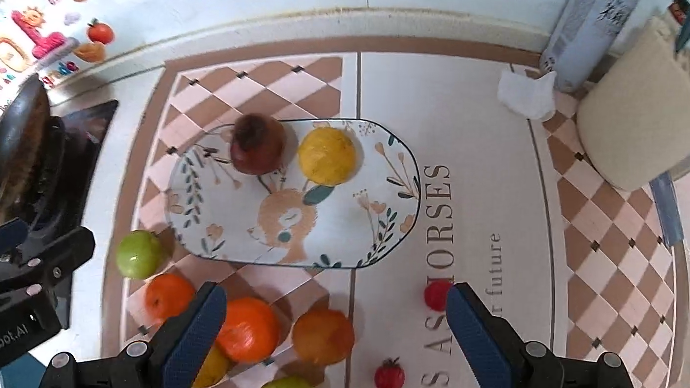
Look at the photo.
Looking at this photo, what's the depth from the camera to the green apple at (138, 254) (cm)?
The green apple at (138, 254) sits about 28.1 centimeters away.
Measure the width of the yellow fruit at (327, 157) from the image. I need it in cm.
roughly 5.6 centimeters
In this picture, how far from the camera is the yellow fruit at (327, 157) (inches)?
It's roughly 10.9 inches from the lens.
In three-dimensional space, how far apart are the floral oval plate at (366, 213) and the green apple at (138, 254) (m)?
I get 0.254 meters.
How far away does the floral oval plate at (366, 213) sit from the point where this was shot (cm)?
Maybe 30.7 centimeters.
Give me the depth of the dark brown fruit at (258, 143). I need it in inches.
Roughly 11.0 inches from the viewpoint.
